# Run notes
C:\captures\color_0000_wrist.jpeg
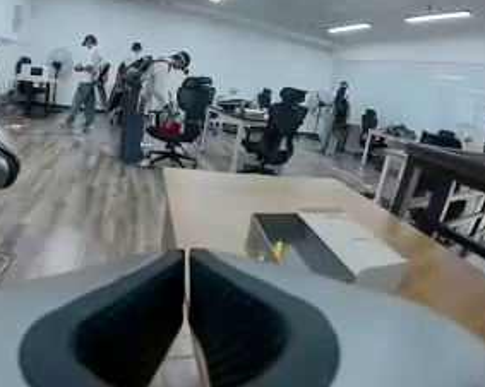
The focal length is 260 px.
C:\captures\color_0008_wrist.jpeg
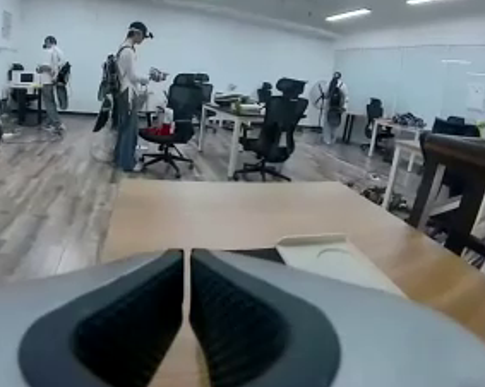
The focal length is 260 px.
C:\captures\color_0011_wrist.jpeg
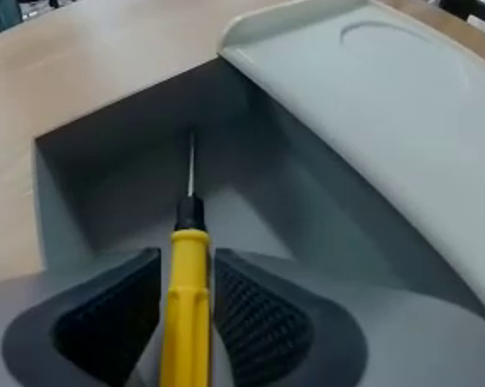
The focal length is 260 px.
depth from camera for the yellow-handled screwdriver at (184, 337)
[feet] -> 0.3
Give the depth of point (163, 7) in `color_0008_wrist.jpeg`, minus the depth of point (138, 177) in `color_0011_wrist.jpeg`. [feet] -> 13.5
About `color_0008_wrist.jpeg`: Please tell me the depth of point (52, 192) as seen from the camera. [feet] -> 6.3
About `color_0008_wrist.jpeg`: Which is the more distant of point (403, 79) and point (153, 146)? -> point (403, 79)
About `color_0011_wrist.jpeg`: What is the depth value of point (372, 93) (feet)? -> 0.4
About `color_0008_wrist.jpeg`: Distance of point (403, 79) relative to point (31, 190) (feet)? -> 20.4
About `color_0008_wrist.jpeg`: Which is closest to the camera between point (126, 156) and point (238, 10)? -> point (126, 156)
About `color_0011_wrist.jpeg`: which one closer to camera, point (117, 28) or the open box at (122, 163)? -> open box at (122, 163)
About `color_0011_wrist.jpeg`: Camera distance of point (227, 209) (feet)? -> 0.5
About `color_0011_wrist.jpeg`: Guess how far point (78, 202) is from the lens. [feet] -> 0.5
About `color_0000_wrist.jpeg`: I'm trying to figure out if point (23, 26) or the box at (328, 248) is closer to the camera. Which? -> box at (328, 248)
